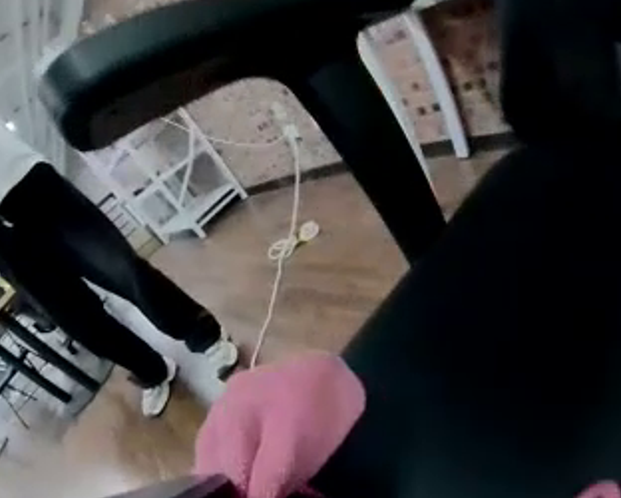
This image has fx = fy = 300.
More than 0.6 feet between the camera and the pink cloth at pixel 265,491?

No.

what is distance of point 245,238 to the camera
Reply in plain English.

6.2 feet, roughly.

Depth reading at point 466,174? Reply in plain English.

Point 466,174 sits about 4.2 feet away.

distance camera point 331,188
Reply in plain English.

Looks like 6.0 feet.

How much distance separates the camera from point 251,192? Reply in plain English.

Close to 8.6 feet.

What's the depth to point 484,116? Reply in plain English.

Roughly 4.1 feet from the viewpoint.

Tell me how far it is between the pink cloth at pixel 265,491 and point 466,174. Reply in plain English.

4.7 feet or so.

